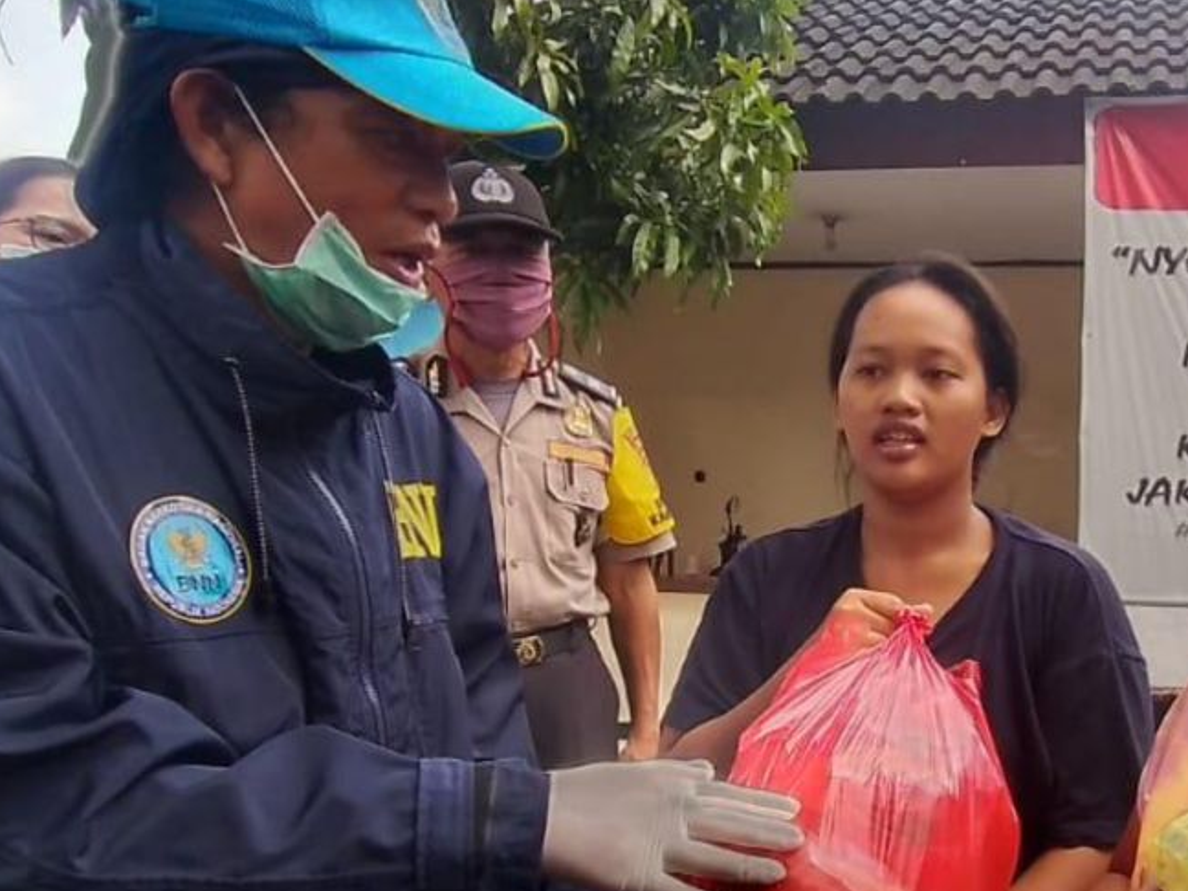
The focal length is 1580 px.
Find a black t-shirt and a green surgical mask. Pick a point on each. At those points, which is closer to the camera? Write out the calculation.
Black t-shirt: at (1045, 770), depth ≈ 123.6 cm
Green surgical mask: at (325, 277), depth ≈ 95.5 cm
Depths: 95.5 < 123.6
Answer: green surgical mask
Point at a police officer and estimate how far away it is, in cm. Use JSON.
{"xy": [556, 602], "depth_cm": 226.9}
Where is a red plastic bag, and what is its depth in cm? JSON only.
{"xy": [875, 851], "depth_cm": 100.7}
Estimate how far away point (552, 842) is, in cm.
86.8
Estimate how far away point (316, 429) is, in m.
0.974
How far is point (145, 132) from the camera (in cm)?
95.6
